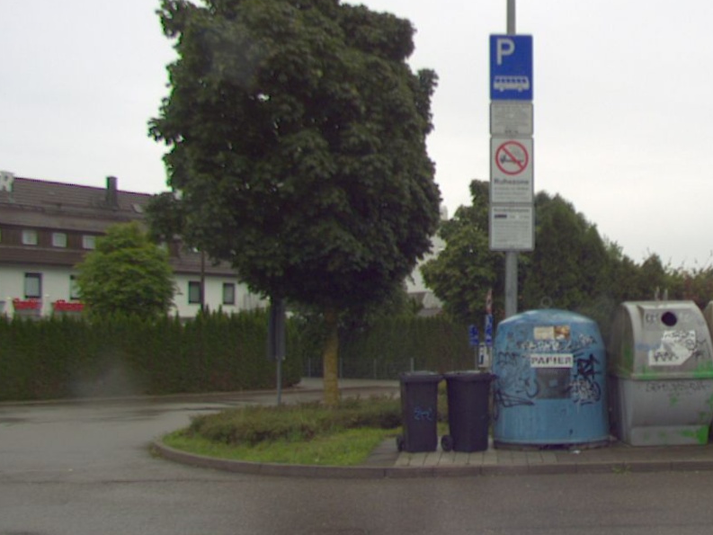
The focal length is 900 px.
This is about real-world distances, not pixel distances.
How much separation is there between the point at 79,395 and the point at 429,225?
2347 centimetres

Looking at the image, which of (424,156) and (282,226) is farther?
(282,226)

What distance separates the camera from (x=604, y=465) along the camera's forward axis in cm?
891

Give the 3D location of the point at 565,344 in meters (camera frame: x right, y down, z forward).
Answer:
(2.39, 0.85, 10.02)

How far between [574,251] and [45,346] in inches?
1034

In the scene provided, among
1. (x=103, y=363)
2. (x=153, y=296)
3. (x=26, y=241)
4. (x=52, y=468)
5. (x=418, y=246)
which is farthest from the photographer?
(x=26, y=241)

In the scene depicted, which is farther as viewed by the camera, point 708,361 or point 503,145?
point 503,145

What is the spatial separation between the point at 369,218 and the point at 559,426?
513 centimetres

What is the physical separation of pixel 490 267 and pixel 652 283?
1449 cm

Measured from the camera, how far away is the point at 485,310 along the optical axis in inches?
1036

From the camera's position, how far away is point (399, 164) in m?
12.6

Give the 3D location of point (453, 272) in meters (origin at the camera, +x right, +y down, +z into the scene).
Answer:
(2.92, 0.14, 26.71)

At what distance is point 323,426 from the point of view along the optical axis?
477 inches

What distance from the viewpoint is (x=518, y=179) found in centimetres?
1196

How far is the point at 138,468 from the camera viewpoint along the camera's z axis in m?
11.1

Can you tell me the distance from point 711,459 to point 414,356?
3170cm

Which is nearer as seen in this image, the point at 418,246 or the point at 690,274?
the point at 690,274

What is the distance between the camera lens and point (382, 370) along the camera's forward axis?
137ft

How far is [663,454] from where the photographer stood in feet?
31.5

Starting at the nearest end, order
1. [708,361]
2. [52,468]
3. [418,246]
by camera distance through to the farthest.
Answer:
[708,361]
[52,468]
[418,246]

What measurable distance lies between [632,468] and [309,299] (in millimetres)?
6456

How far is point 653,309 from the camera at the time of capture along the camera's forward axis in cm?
995

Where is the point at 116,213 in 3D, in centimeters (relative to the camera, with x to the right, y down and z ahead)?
(-1590, -347, 6541)
